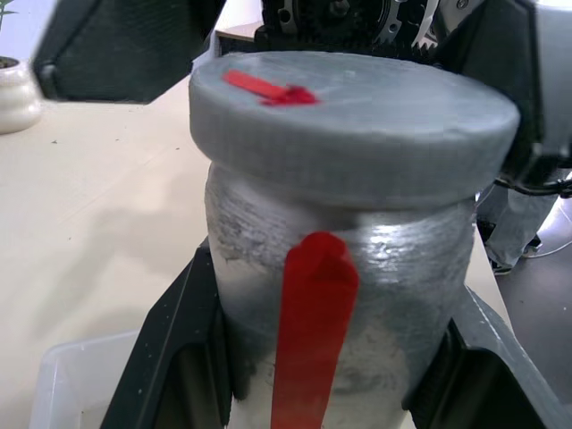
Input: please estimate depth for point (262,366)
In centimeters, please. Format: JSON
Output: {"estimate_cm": 6.1}
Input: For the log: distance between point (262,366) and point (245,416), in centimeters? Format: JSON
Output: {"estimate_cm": 1.8}
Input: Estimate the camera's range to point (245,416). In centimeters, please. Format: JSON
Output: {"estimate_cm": 7.1}
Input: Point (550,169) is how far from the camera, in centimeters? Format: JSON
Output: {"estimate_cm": 5.5}
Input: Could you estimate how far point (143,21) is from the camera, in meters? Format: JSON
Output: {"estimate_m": 0.062}
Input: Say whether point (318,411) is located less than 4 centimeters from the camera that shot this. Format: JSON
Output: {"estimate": false}
